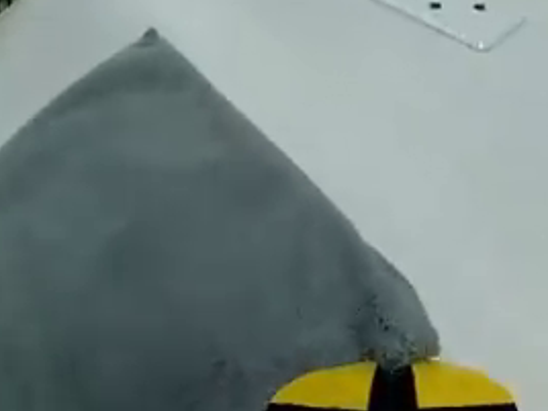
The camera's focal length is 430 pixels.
(1) whats closer to the camera pixel (99, 152) or pixel (528, 375)
Tell me briefly.
Solution: Of pixel (528, 375) and pixel (99, 152), the one nearer the lens is pixel (528, 375).
(2) What distance is pixel (74, 107) from the camera at (cm)? Tell me briefly.
Solution: The range from the camera to pixel (74, 107) is 30.6 cm.
(3) Work out how far pixel (340, 33) is from the camera's viewpoint. (in cm) Tell me briefly.
Solution: The distance from the camera to pixel (340, 33) is 30.0 cm.
(4) Pixel (262, 301) further away than pixel (95, 197)?
Solution: no
(5) Please tell me the depth of pixel (493, 291) as seen from the camera. (in cm) Tell me briefly.
Solution: The distance between the lens and pixel (493, 291) is 17.2 cm.
